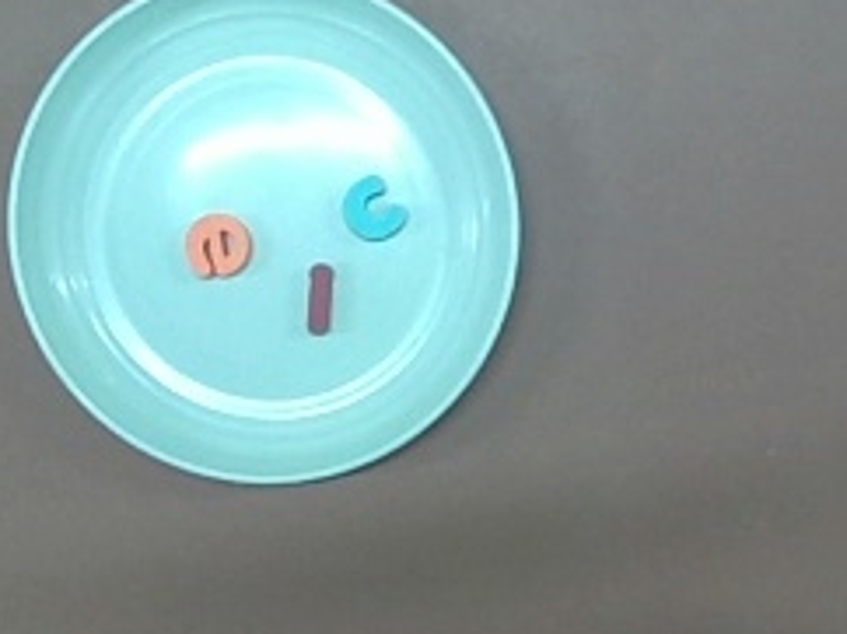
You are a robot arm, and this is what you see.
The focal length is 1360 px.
(1) Need depth of the green plate at x=264, y=180 from the camera. Use centimetres.
Solution: 54.0 cm
(2) I'm wondering whether the green plate at x=264, y=180 is less wide than 10 cm. Return a boolean.
Solution: false
